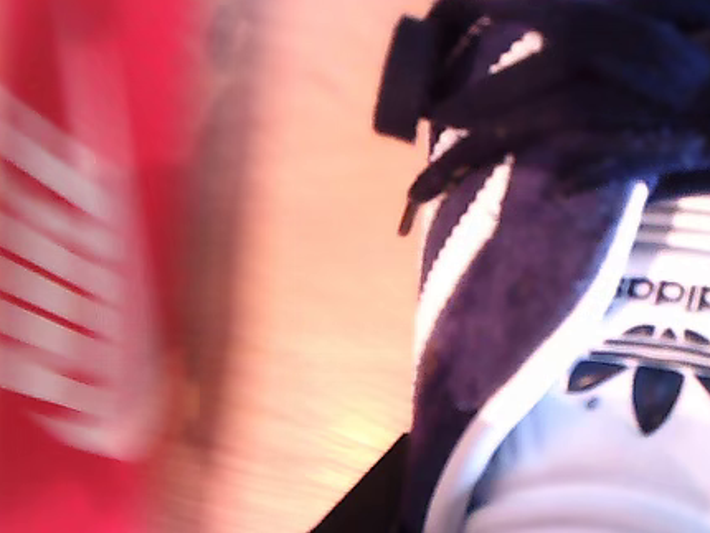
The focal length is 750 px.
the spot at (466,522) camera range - 9 cm
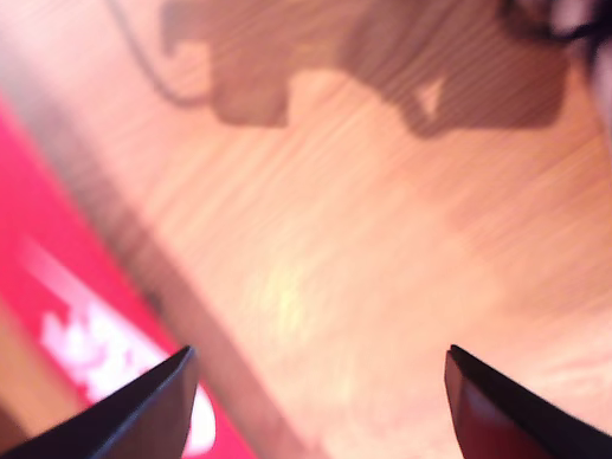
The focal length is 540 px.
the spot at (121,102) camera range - 25 cm
